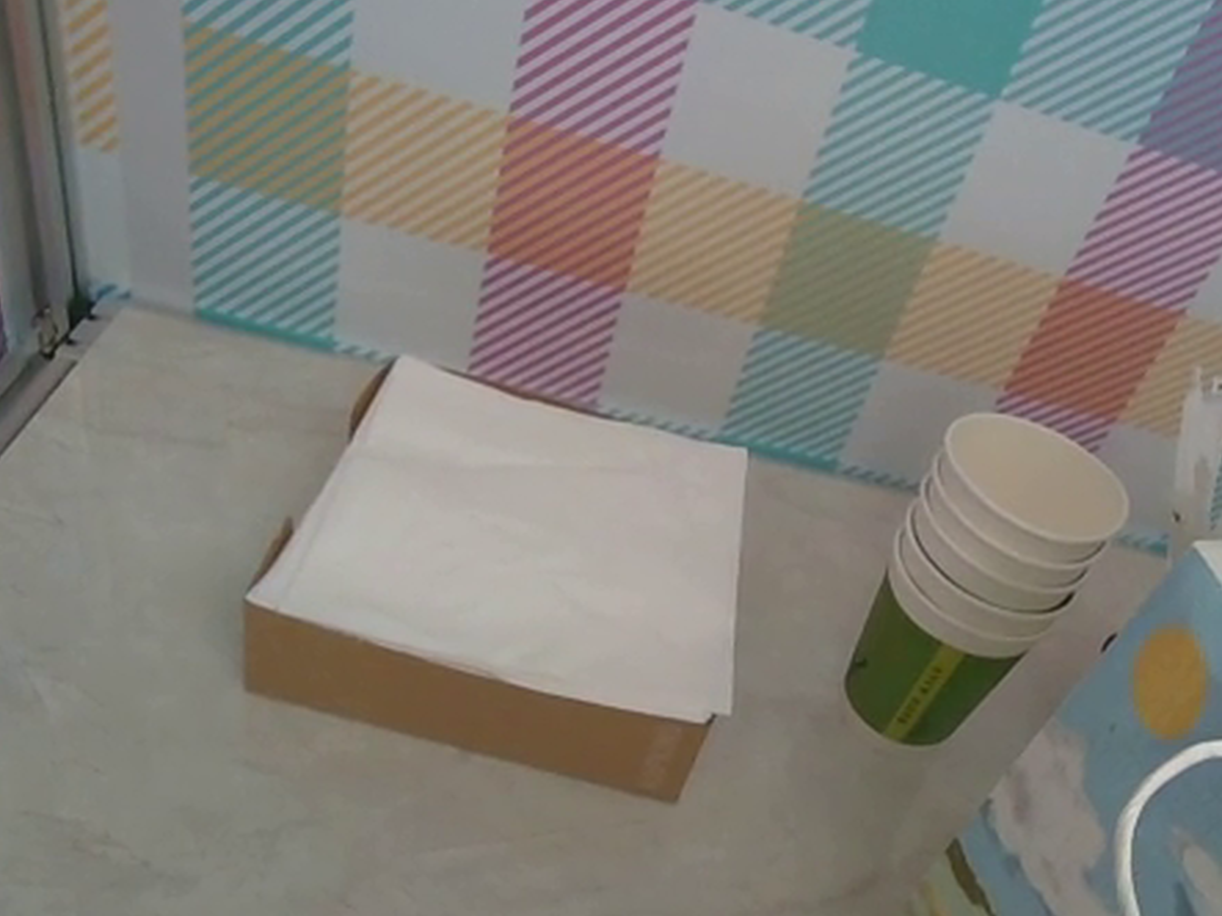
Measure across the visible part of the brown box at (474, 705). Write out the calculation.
True size ≈ 20.1 cm
Edges: (242, 646), (694, 762)
Size in pixels = sqrt((694 - 242)^2 + (762 - 646)^2) = 467 px
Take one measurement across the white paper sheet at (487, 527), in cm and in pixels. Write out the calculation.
True size ≈ 20.1 cm
Edges: (325, 483), (735, 596)
Size in pixels = sqrt((735 - 325)^2 + (596 - 483)^2) = 425 px
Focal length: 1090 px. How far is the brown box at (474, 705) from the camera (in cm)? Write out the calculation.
Depth = focal length * true size / size in pixels = 1090 * 20.1 / 467 = 46.9 cm
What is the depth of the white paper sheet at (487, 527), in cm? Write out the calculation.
Depth = focal length * true size / size in pixels = 1090 * 20.1 / 425 = 51.6 cm
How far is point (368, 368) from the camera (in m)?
0.671
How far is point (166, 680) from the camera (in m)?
0.477
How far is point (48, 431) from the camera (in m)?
0.561
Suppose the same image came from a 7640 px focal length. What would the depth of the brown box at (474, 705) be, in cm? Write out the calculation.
Depth = focal length * true size / size in pixels = 7640 * 20.1 / 467 = 328.8 cm
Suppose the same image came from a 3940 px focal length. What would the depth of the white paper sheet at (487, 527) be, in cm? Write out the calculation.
Depth = focal length * true size / size in pixels = 3940 * 20.1 / 425 = 186.3 cm
